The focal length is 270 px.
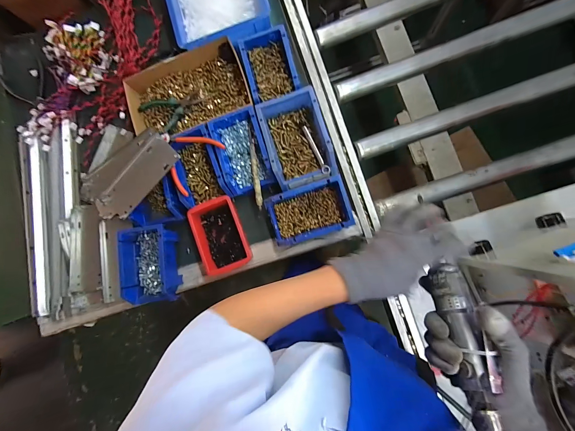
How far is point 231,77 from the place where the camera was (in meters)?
0.616

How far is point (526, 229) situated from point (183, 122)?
0.748 metres

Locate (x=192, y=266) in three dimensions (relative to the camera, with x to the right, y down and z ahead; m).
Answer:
(-0.214, 0.114, 0.597)

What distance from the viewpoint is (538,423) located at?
0.280 metres

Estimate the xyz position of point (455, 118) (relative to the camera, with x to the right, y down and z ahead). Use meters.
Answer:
(0.378, -0.217, 0.596)

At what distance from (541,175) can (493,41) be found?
0.880 m

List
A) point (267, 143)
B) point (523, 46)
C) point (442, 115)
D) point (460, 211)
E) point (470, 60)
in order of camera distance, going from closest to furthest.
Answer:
point (267, 143)
point (442, 115)
point (460, 211)
point (523, 46)
point (470, 60)

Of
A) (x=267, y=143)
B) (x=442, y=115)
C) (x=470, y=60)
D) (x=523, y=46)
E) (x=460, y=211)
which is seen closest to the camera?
(x=267, y=143)

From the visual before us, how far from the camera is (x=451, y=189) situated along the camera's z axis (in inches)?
22.80

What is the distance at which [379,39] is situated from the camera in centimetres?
85.7

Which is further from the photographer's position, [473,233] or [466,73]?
[466,73]

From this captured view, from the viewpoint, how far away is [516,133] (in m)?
1.013

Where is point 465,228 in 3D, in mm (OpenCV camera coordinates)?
(383, 28, 571)

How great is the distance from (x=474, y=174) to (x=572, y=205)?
7.98 inches

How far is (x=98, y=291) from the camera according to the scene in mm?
565

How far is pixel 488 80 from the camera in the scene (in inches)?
51.49

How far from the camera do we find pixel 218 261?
0.575m

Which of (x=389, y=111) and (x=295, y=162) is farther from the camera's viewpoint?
(x=389, y=111)

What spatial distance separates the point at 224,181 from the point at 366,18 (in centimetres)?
52.2

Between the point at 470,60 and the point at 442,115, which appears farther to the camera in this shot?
the point at 470,60

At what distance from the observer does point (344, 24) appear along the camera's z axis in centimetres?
64.2

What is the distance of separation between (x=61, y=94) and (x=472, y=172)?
3.209 ft

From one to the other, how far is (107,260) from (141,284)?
0.091 m
